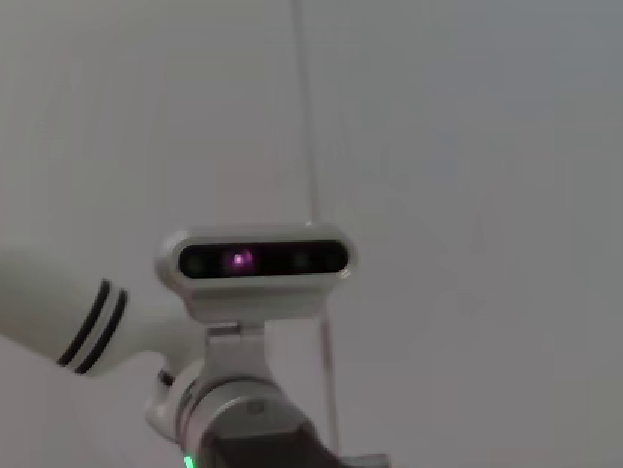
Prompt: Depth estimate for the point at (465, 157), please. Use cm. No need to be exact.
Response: Maybe 83 cm.

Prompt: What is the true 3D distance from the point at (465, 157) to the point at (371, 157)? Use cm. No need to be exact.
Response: approx 8 cm

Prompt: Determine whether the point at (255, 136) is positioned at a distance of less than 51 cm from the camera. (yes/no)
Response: no

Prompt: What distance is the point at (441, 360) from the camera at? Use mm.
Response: Estimated at 836 mm.

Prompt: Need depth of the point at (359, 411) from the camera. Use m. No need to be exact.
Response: It's 0.83 m away.

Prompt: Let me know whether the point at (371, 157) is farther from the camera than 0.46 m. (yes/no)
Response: yes

